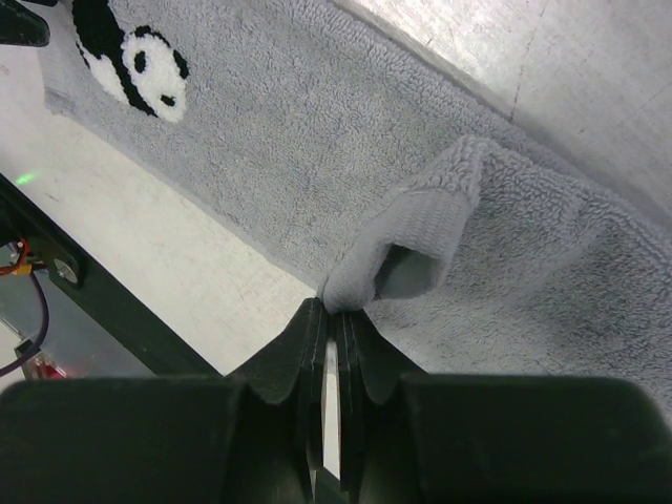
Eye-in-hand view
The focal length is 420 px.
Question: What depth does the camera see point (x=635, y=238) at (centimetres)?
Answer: 12.4 cm

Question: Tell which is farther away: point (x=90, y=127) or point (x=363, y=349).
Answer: Point (x=90, y=127)

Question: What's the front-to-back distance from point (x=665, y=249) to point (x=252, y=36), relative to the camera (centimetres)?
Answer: 2.9 cm

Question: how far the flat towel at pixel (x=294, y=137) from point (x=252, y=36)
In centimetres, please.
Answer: 4.0 cm

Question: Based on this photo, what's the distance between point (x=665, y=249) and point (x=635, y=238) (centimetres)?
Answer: 0.8 cm

